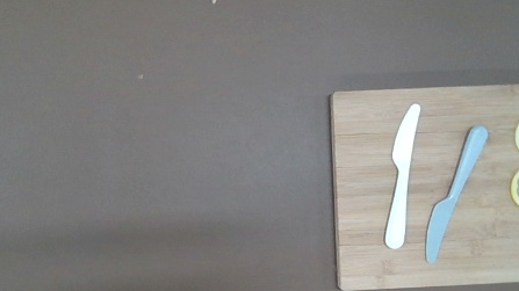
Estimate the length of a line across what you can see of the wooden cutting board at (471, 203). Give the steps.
Physical size ≈ 23.5 cm
Opposite edges: (467, 87), (475, 283)
Size in pixels = √((475 − 467)² + (283 − 87)²) = 196 px
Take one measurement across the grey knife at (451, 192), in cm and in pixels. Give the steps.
Physical size ≈ 16.4 cm
Opposite edges: (426, 254), (480, 126)
Size in pixels = √((480 − 426)² + (254 − 126)²) = 139 px
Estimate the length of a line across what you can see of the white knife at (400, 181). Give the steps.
Physical size ≈ 16.6 cm
Opposite edges: (392, 248), (409, 109)
Size in pixels = √((409 − 392)² + (248 − 109)²) = 140 px
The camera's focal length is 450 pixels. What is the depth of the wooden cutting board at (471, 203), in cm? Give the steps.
Depth = focal length × physical size ÷ size in pixels = 450 × 23.5 ÷ 196 = 54.0 cm
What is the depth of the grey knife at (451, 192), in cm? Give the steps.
Depth = focal length × physical size ÷ size in pixels = 450 × 16.4 ÷ 139 = 53.1 cm
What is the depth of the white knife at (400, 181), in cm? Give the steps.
Depth = focal length × physical size ÷ size in pixels = 450 × 16.6 ÷ 140 = 53.4 cm
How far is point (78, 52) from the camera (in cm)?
54.0
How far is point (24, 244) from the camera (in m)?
0.545
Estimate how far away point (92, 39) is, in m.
0.539
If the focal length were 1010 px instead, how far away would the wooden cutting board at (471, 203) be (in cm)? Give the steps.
Depth = focal length × physical size ÷ size in pixels = 1010 × 23.5 ÷ 196 = 121.1 cm
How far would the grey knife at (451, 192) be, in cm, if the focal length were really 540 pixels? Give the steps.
Depth = focal length × physical size ÷ size in pixels = 540 × 16.4 ÷ 139 = 63.7 cm
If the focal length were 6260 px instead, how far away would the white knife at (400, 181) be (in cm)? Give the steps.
Depth = focal length × physical size ÷ size in pixels = 6260 × 16.6 ÷ 140 = 742.3 cm
